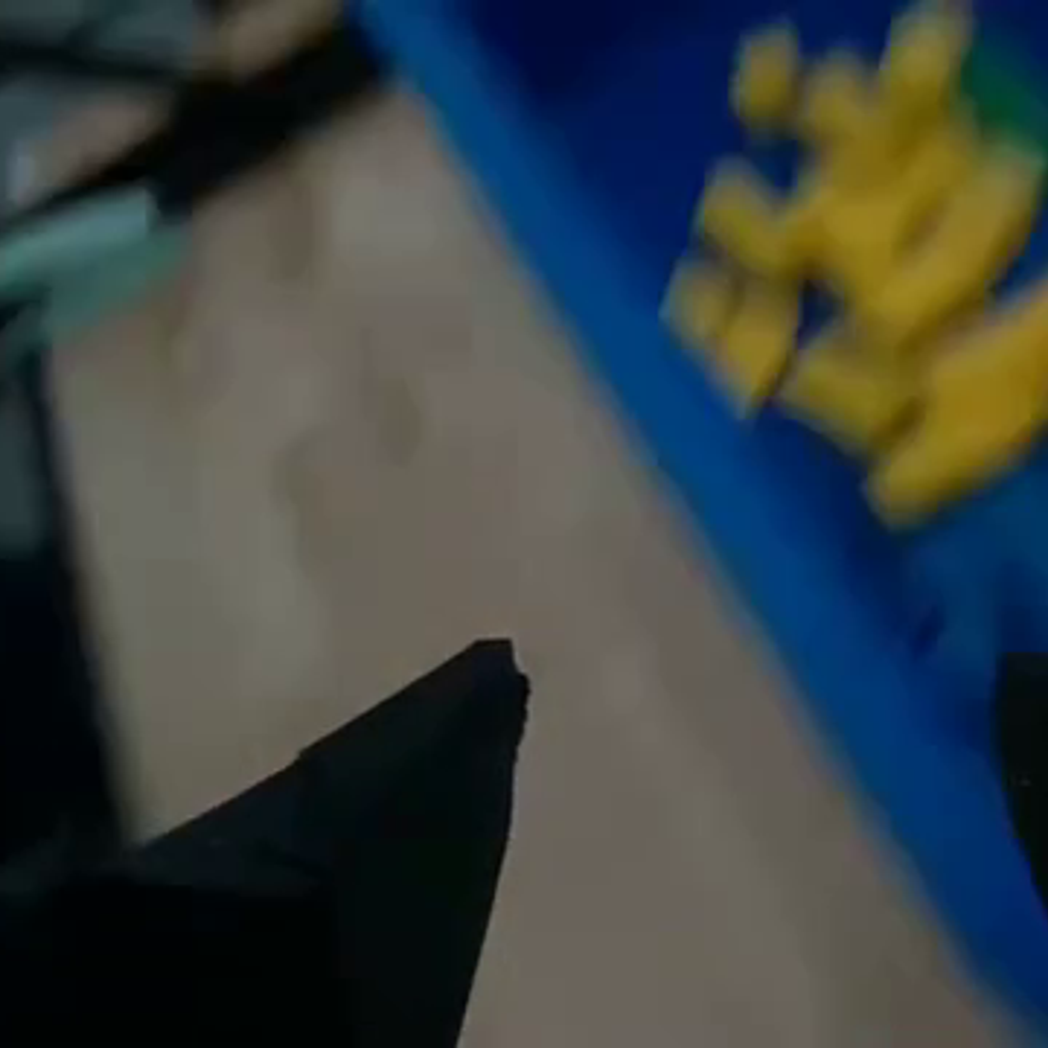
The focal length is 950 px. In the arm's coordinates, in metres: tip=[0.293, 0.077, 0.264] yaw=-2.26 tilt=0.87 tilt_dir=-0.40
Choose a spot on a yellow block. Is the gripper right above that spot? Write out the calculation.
Yellow block: at (848, 394)
Going straight down, the gripper lands at: (934, 897)
Gap right in the picture ≈ -0.011 m
Gap up in the picture ≈ 0.202 m
Picture right, in the arm's axes = (cos(yaw), sin(yaw)) = (cos(-2.26), sin(-2.26)) = (-0.636, -0.772)
Picture up, in the arm's axes = (-sin(yaw), cos(yaw)) = (0.772, -0.636)
Move = gap right · picture right + gap up · picture up = -0.011 · (-0.636, -0.772) + 0.202 · (0.772, -0.636) = (0.163, -0.120) m
Goal = tip + move = (0.293, 0.077) + (0.163, -0.120) = (0.456, -0.043) m
Distance to move = √(0.163² + (-0.120)²) = 0.202 m
Lined up (within 0.02 m)? 0.202 ≥ 0.02, so no
